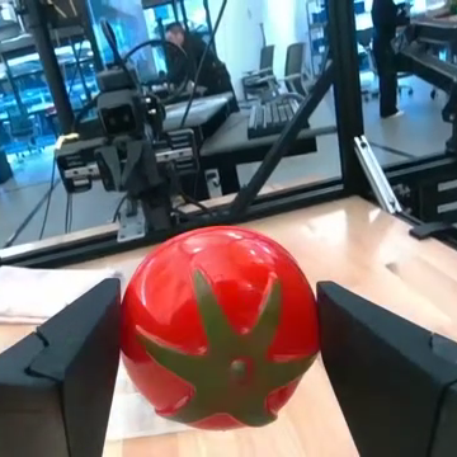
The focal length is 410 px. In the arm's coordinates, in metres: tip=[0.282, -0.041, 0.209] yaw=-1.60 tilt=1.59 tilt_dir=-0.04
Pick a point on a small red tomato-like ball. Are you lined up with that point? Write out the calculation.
Small red tomato-like ball: at (218, 304)
Where the gripper would land if lowered straight down: (228, 304)
Error right in the picture ≈ -0.002 m
Error up in the picture ≈ -0.014 m
Picture right, in the arm's axes = (cos(yaw), sin(yaw)) = (cos(-1.60), sin(-1.60)) = (-0.029, -1.000)
Picture up, in the arm's axes = (-sin(yaw), cos(yaw)) = (1.000, -0.029)
Move = error right · picture right + error up · picture up = -0.002 · (-0.029, -1.000) + (-0.014) · (1.000, -0.029) = (-0.014, 0.002) m
New position = tip + move = (0.282, -0.041) + (-0.014, 0.002) = (0.268, -0.039) m
Length of the move = √((-0.014)² + 0.002²) = 0.014 m
Lined up (within 0.02 m)? 0.014 < 0.02, so yes
